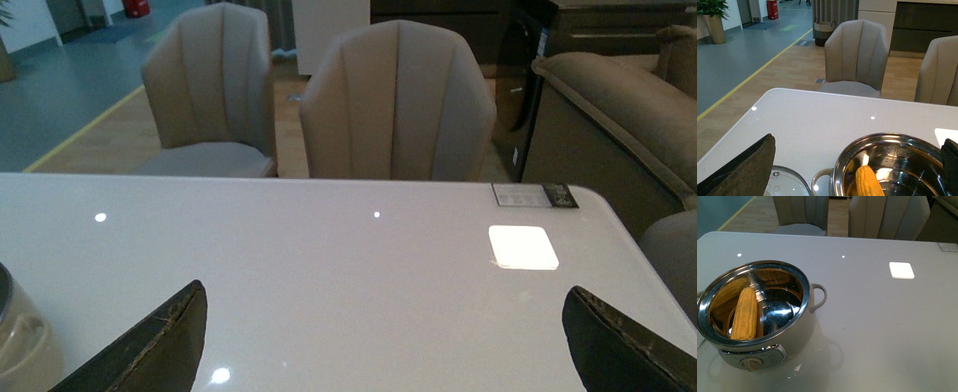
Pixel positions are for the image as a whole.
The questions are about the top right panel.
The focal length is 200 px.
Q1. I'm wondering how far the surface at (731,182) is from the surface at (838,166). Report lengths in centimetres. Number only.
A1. 30.5

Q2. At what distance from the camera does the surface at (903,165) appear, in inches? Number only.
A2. 16.1

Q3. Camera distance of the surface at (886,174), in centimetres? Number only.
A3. 41.8

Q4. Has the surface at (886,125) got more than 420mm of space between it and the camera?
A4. yes

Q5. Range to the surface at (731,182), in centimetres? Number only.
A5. 6.8

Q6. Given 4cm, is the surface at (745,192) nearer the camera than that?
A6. no

